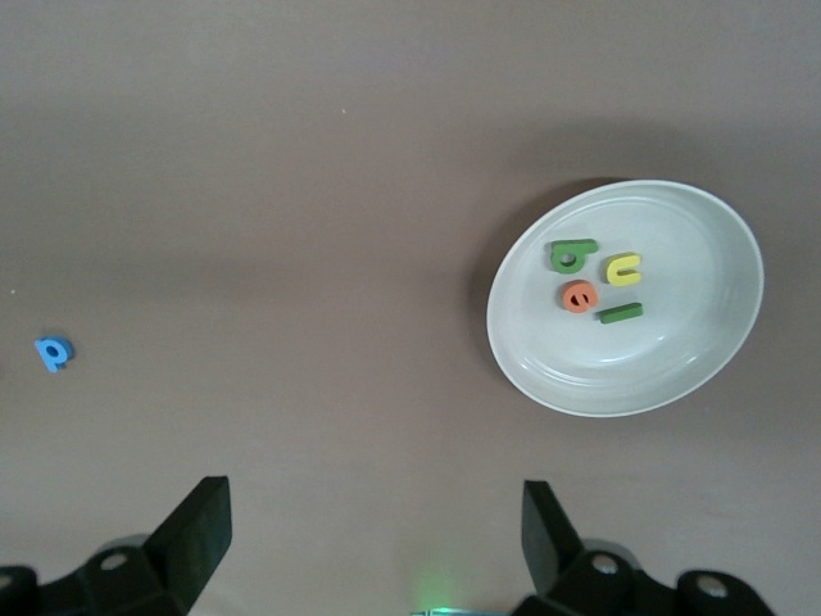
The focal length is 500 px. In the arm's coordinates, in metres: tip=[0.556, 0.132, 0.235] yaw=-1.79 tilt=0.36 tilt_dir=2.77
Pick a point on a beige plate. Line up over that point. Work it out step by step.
Beige plate: at (693, 371)
Where the gripper would land: (413, 245)
Gap right in the picture ≈ 0.226 m
Gap up in the picture ≈ -0.100 m
Picture right, in the arm's axes = (cos(yaw), sin(yaw)) = (cos(-1.79), sin(-1.79)) = (-0.217, -0.976)
Picture up, in the arm's axes = (-sin(yaw), cos(yaw)) = (0.976, -0.217)
Move = gap right × picture right + gap up × picture up = 0.226 × (-0.217, -0.976) + (-0.100) × (0.976, -0.217) = (-0.147, -0.199) m
Goal = tip + move = (0.556, 0.132) + (-0.147, -0.199) = (0.409, -0.067) m
Length of the move = √((-0.147)² + (-0.199)²) = 0.247 m
Lined up before moving (within 0.02 m)? 0.247 ≥ 0.02, so no
